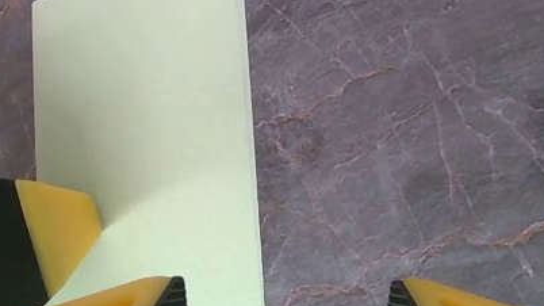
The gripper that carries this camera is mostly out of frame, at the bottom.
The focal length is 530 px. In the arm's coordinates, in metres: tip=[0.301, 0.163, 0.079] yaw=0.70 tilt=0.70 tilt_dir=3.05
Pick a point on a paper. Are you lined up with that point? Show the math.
Paper: pixel (142, 77)
Spot straight below the gripper: (403, 231)
Error right in the picture: about -0.098 m
Error up in the picture: about 0.046 m
Picture right, in the arm's axes = (cos(yaw), sin(yaw)) = (cos(0.70), sin(0.70)) = (0.765, 0.644)
Picture up, in the arm's axes = (-sin(yaw), cos(yaw)) = (-0.644, 0.765)
Move = error right * picture right + error up * picture up = -0.098 * (0.765, 0.644) + 0.046 * (-0.644, 0.765) = (-0.105, -0.028) m
New position = tip + move = (0.301, 0.163) + (-0.105, -0.028) = (0.196, 0.135) m
Distance to move = sqrt((-0.105)^2 + (-0.028)^2) = 0.109 m
Lined up (within 0.02 m)? 0.109 >= 0.02, so no
